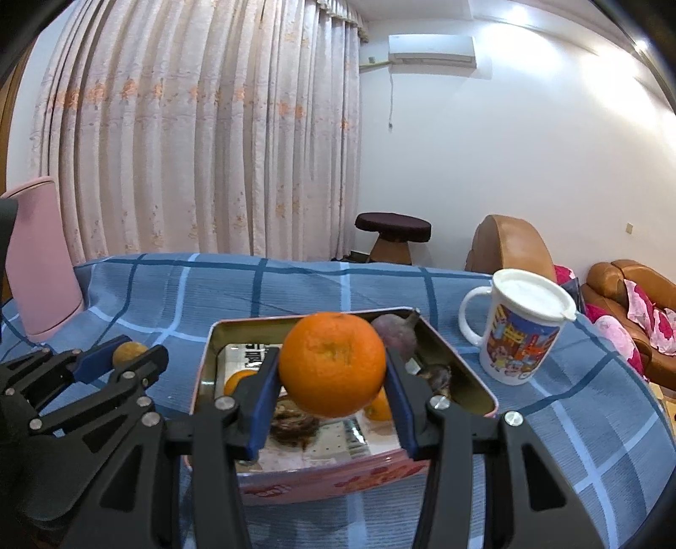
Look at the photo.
the large orange at pixel [332, 357] real width ... 1.7 inches
front-most of the purple fruit at pixel [395, 330], the large orange at pixel [332, 357] ... the large orange
depth reading for the printed white mug ... 6.7 inches
